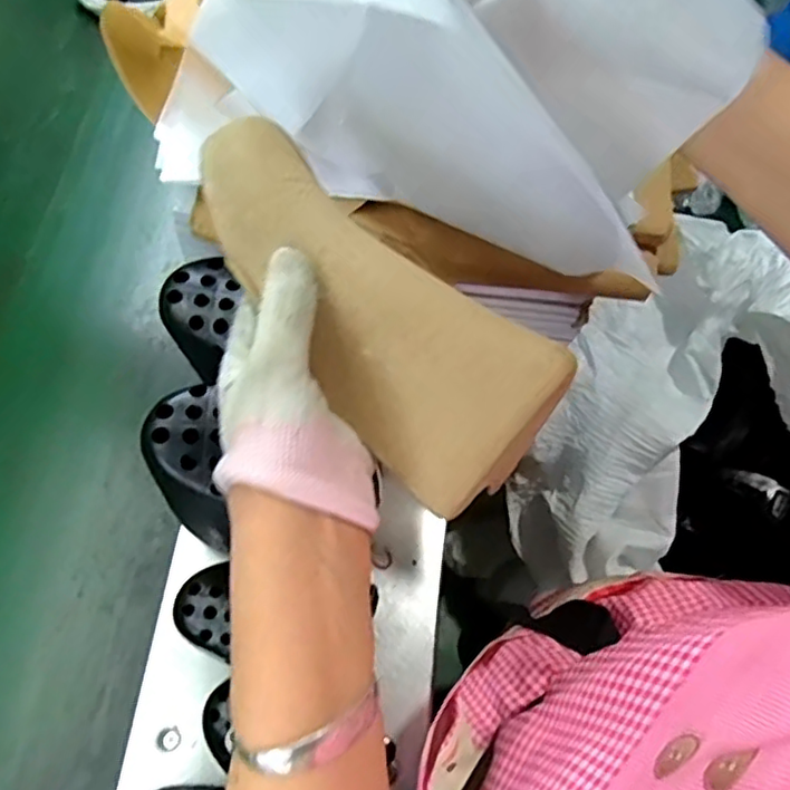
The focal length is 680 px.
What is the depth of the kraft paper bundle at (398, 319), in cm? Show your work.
Opposite edges: (201, 153), (548, 416)
Real span ≈ 19.7 cm
Apparent span = sqrt((548 - 201)^2 + (416 - 153)^2) = 435 px
Distance = focal length * real span / apparent span = 680 * 19.7 / 435 = 30.8 cm
